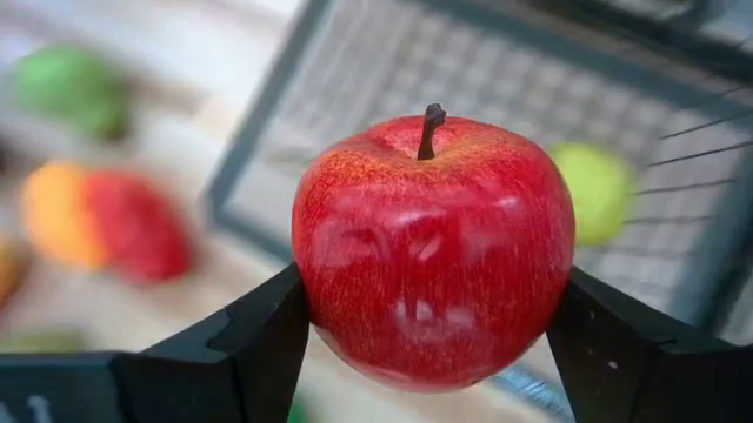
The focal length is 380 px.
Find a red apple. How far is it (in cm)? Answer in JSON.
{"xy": [435, 235], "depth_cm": 8.4}
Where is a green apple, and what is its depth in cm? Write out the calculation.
Pixel: (597, 174)
Edges: (586, 142), (612, 236)
Size in pixels = sqrt((612 - 586)^2 + (236 - 142)^2) = 98 px
Actual size: about 7.3 cm
Depth = focal length * actual size / size in pixels = 380 * 7.3 / 98 = 28.3 cm
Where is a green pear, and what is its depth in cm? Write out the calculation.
Pixel: (68, 88)
Edges: (60, 119), (88, 53)
Size in pixels = sqrt((88 - 60)^2 + (119 - 53)^2) = 72 px
Actual size: about 6.8 cm
Depth = focal length * actual size / size in pixels = 380 * 6.8 / 72 = 35.9 cm
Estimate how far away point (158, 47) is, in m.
0.394
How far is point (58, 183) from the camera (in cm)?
34.6
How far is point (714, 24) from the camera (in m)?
0.316
